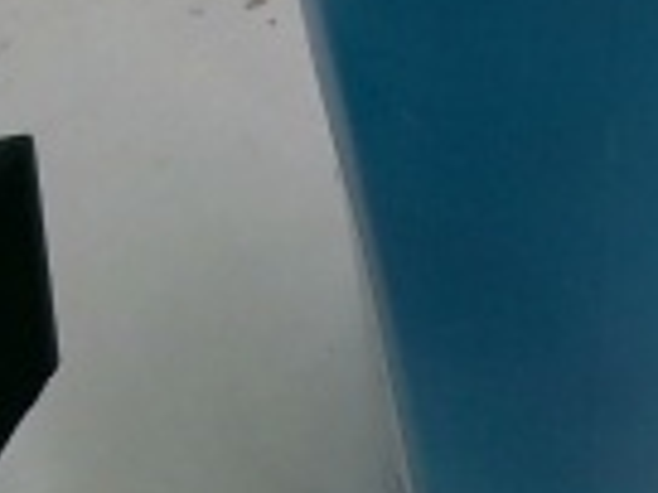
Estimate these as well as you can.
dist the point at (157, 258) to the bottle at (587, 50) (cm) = 17.4
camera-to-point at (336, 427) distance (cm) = 20.3
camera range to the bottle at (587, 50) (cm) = 6.6
